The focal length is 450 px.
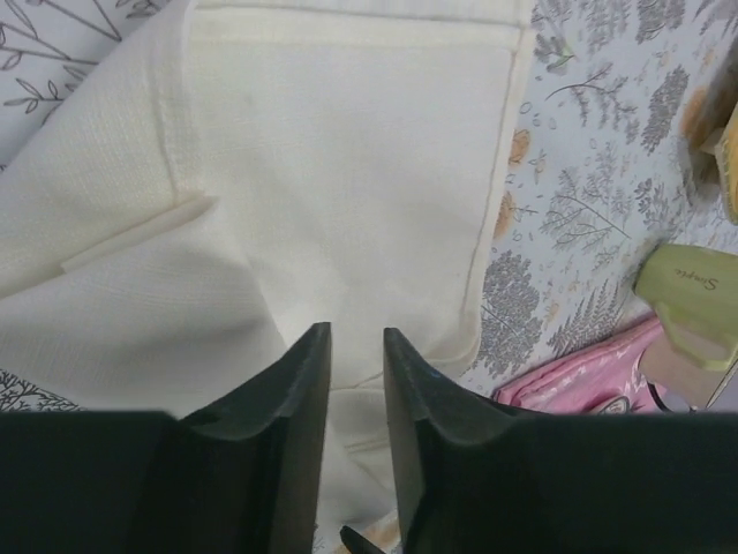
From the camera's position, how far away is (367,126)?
0.569ft

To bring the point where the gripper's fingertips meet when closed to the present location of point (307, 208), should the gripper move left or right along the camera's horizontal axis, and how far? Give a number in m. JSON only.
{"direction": "left", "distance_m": 0.019}

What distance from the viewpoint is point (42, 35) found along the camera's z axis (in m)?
0.107

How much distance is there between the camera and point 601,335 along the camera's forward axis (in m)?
0.456

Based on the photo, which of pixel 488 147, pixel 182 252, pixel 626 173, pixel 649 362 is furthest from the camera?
pixel 649 362

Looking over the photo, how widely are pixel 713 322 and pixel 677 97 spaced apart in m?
0.195

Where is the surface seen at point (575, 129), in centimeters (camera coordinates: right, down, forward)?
(12.9, -9.1, 26.9)

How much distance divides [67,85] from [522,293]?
279mm

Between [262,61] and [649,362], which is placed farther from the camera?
[649,362]

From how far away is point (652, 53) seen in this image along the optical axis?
287 millimetres

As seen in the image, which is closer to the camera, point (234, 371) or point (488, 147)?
point (234, 371)

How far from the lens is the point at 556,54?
0.229m

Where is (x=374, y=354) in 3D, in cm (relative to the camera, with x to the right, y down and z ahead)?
(0.7, 3.8, 23.2)

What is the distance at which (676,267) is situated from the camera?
41.7 centimetres

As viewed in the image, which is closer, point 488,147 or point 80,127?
point 80,127

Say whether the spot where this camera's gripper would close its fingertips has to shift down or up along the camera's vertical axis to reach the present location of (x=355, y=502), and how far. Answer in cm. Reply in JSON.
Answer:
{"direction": "down", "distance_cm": 10.6}

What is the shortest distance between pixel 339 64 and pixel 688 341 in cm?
40.4

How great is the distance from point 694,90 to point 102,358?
0.440 meters

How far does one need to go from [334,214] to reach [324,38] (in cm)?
6.3

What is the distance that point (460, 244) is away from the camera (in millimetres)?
242

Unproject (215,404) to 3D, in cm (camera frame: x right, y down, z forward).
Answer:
(-2.7, 2.3, 8.3)

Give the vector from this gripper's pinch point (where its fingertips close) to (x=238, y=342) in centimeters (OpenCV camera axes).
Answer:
(-4.2, 0.4, 1.1)

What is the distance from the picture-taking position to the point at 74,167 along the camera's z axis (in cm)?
11.1

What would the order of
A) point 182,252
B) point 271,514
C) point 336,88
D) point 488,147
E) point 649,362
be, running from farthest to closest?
point 649,362, point 488,147, point 336,88, point 182,252, point 271,514

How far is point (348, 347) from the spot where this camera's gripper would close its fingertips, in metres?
0.070

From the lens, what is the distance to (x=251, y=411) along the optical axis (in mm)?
78

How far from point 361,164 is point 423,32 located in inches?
2.15
